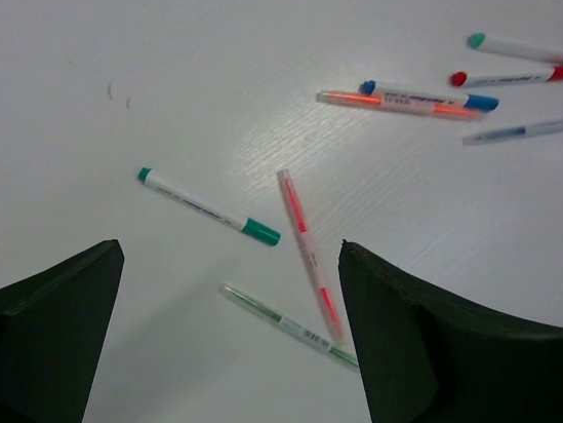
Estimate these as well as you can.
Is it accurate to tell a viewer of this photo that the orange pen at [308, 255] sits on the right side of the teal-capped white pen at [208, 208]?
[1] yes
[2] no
1
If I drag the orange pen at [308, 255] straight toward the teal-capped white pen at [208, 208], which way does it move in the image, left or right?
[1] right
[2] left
2
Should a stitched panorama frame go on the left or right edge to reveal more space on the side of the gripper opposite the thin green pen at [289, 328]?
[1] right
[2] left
2
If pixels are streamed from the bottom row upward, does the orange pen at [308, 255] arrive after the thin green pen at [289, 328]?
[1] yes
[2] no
1
